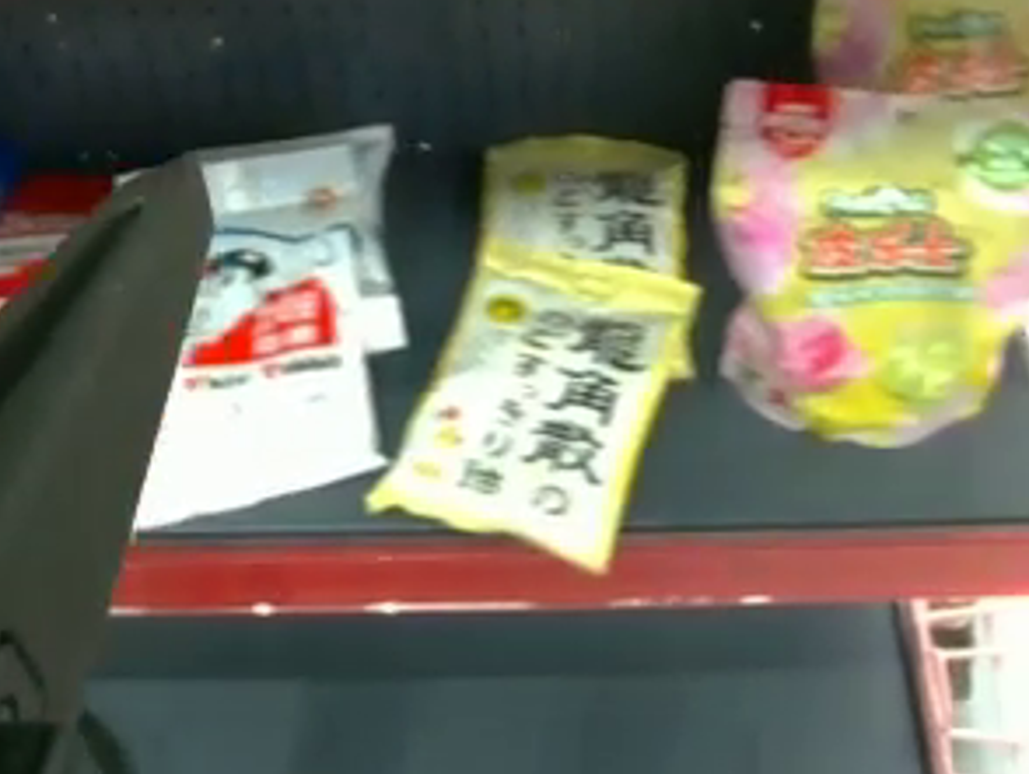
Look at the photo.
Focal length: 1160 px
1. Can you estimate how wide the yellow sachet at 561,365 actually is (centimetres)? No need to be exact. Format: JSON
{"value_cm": 12}
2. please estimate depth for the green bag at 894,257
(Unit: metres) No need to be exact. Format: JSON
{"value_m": 0.57}
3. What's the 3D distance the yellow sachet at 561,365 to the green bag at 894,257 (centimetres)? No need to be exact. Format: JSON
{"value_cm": 19}
